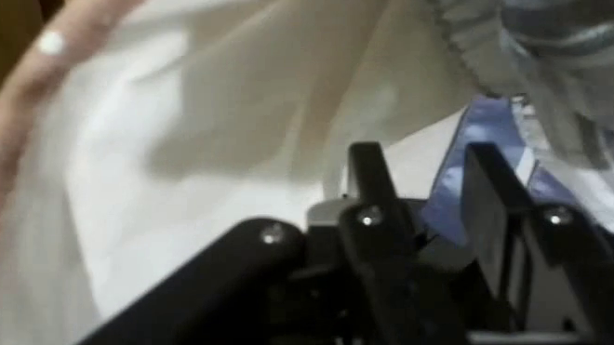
What depth does the camera see the surface at (89, 79) at (inches)? Format: JSON
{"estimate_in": 6.6}
In this picture, how far from the camera is the surface at (567, 285) (inches)? Format: JSON
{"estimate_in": 4.0}
From the camera's point of view, is the surface at (39, 1) or the surface at (104, 75) farther away? Format: JSON
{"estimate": "surface at (39, 1)"}
What distance separates the surface at (562, 329) from the surface at (543, 218) (inches)? Format: JSON
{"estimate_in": 1.1}
Tell me: the surface at (562, 329) or the surface at (94, 7), which is nearer the camera? Format: JSON
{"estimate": "surface at (562, 329)"}
The surface at (89, 79) to the surface at (94, 7), how far (inches)? Format: JSON
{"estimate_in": 0.9}
How far from the camera would you say the surface at (543, 218) is (inches)? Format: JSON
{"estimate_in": 5.1}
